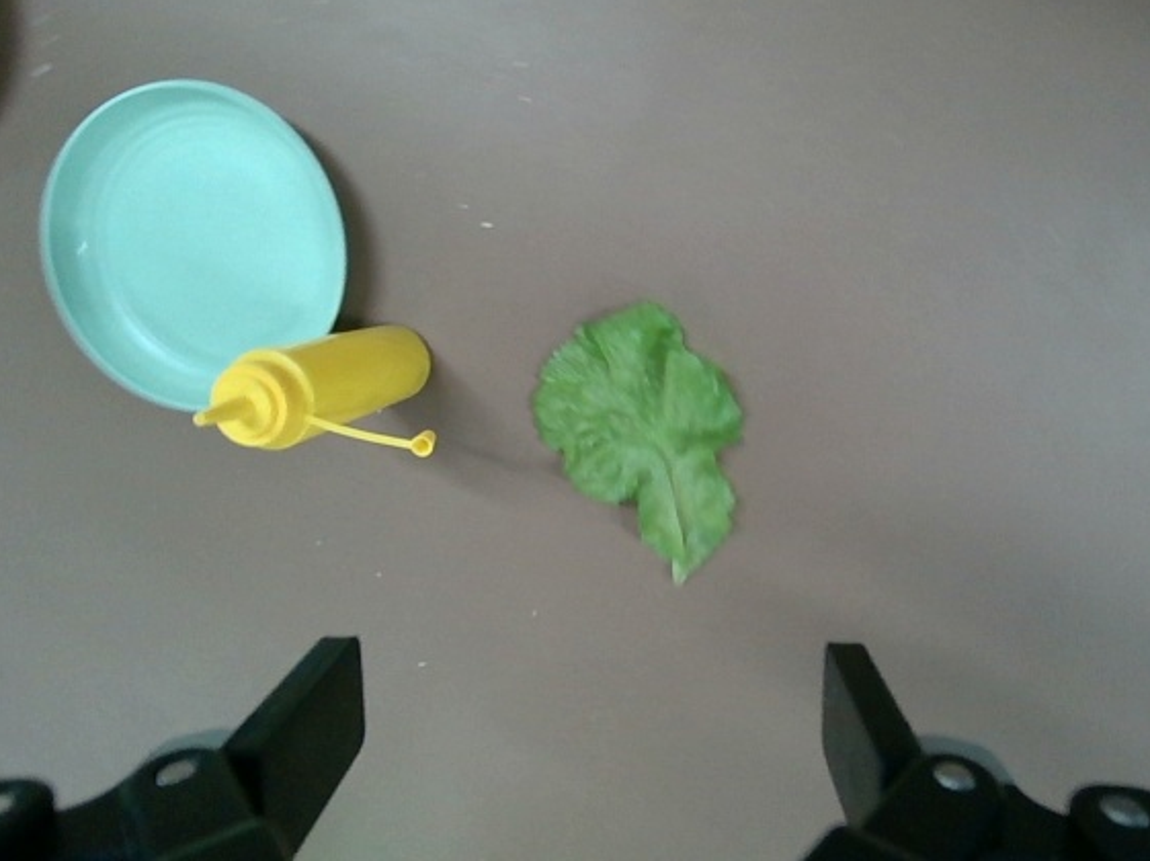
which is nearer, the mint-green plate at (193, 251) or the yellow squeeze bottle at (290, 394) The yellow squeeze bottle
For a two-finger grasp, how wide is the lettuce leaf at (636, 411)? About 14.2 centimeters
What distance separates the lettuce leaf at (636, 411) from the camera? About 47.4 centimeters
